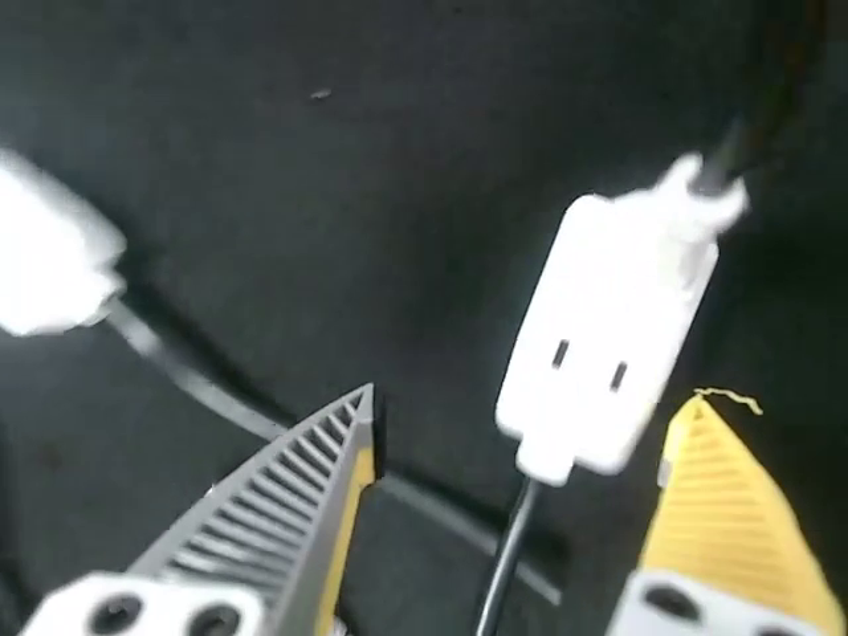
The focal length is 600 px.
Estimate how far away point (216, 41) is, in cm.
14.9
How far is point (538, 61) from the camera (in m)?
0.135
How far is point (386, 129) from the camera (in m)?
0.142
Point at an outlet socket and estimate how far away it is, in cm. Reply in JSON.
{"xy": [612, 325], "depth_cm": 11.4}
